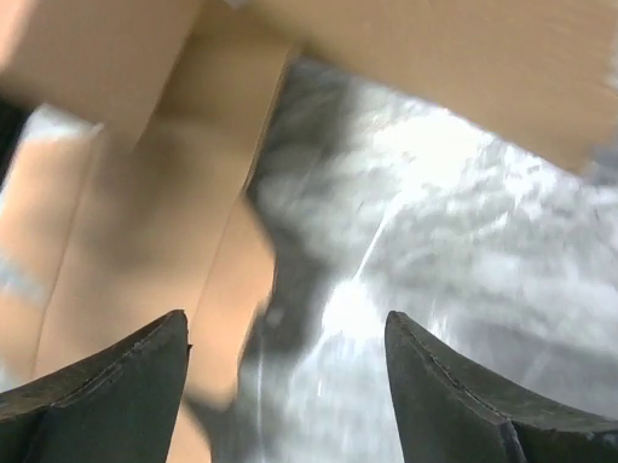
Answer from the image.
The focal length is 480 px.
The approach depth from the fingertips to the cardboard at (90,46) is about 5 cm.
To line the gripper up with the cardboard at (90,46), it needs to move 6 cm to the left.
